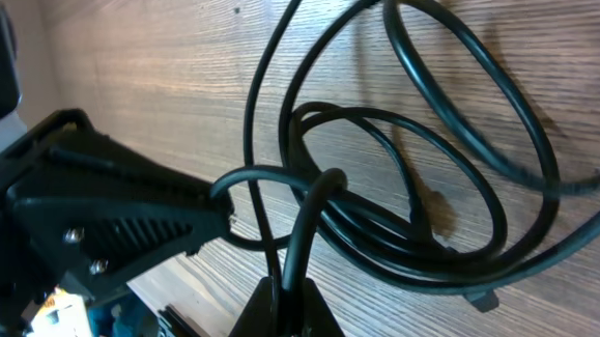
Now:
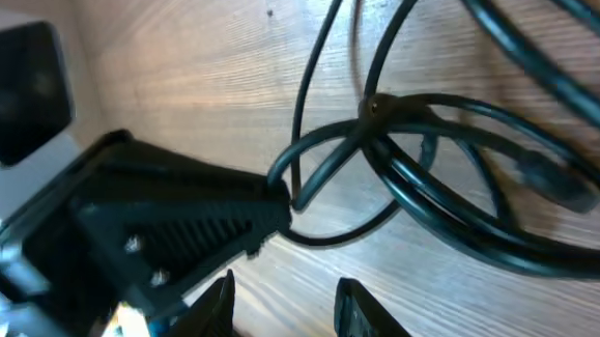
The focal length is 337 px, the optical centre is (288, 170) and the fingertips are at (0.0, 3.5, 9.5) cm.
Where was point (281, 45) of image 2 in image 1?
[245, 41]
